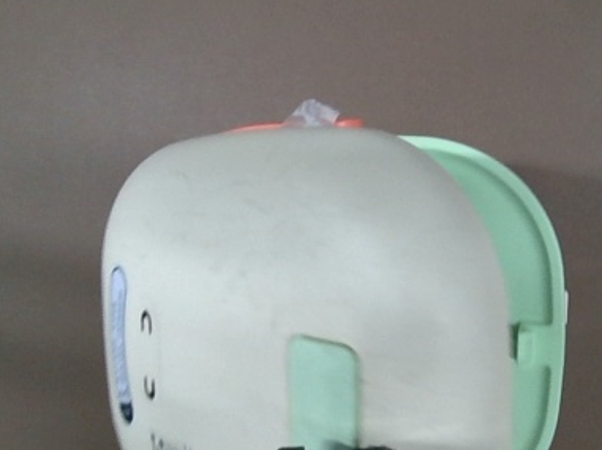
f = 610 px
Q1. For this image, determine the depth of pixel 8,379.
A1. 0.543 metres

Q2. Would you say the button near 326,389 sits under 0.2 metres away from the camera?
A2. Yes

